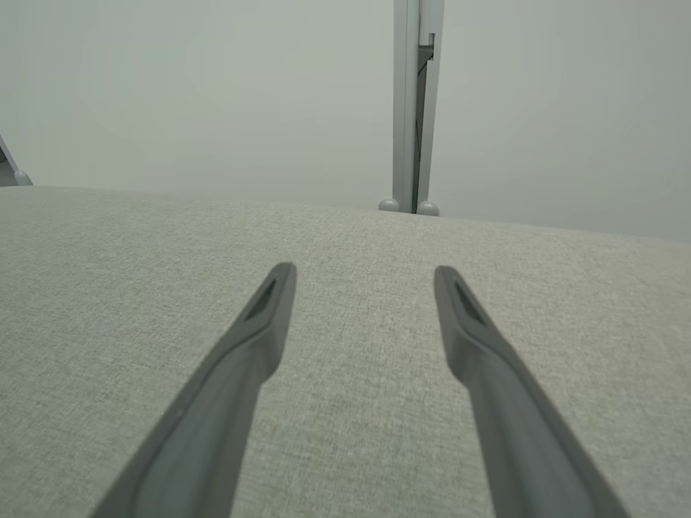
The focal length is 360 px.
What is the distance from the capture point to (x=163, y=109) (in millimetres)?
679

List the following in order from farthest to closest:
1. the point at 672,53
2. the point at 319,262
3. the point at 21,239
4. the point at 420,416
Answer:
the point at 672,53
the point at 21,239
the point at 319,262
the point at 420,416

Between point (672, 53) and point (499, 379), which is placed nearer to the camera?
point (499, 379)

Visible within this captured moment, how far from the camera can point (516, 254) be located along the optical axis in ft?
0.858

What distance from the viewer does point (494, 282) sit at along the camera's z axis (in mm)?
230

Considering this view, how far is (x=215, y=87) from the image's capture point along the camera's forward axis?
2.030ft

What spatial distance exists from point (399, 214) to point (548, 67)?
1.064ft

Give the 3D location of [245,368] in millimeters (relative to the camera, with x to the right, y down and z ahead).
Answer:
(-21, 23, 74)

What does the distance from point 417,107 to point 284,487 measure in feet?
1.781

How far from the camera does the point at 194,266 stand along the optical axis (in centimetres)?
26.4

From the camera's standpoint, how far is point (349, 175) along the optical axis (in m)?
0.628

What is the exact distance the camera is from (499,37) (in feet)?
1.472

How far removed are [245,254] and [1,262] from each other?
0.651 feet

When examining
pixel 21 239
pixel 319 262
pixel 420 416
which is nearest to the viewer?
pixel 420 416

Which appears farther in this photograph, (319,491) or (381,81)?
(381,81)

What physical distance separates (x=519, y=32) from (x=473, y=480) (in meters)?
0.520

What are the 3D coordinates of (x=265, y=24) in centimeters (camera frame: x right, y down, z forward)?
(-12.1, -35.7, 53.5)

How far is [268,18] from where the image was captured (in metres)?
0.530

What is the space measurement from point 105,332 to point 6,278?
0.127 m

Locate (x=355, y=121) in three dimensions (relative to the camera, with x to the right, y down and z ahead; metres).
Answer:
(0.016, -0.225, 0.573)

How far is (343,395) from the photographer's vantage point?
0.543 ft

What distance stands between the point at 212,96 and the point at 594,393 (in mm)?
685
